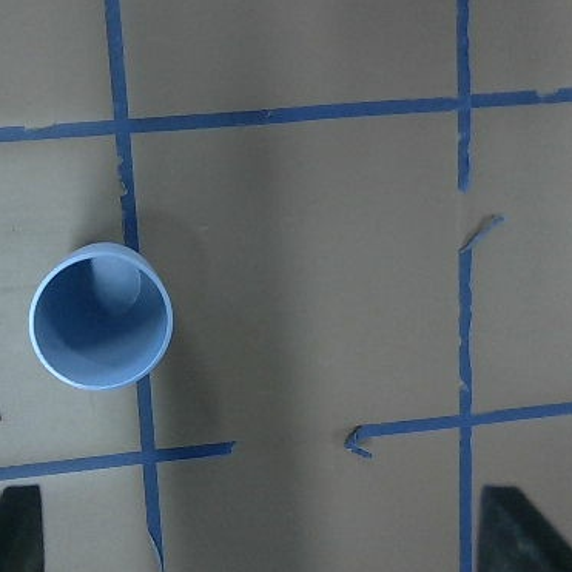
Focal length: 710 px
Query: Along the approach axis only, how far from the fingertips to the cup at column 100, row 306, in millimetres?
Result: 337 mm
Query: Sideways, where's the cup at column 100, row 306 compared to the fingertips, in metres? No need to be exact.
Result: 0.08 m left
